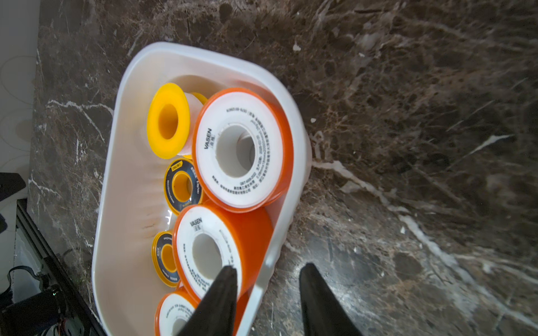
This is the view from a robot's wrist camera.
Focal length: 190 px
closest to fingertips? the plain yellow spool at pixel [169, 114] / the sealing tape at pixel [161, 247]
Answer:
plain yellow spool
Looking at this frame, how far are the fingertips from the orange-rimmed roll at pixel [241, 139] in inches? A rough figure will do.
Answer:
3
How far away from the viewer does the white storage box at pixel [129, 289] sit in inches? A rough figure will do.
Answer:
8
How far do you have to raise or lower the gripper, in its own frame, to point straight at the white storage box in inches? A rough figure will do. Positive means down.
Answer:
+4
Identify whether the white storage box is left or right of the gripper in the image.
Answer:
left
